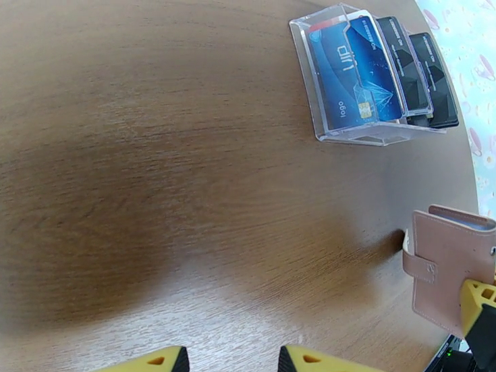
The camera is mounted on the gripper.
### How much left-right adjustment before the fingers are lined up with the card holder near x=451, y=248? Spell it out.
Right: sixteen centimetres.

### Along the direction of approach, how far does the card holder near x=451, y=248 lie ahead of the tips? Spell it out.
Seven centimetres.

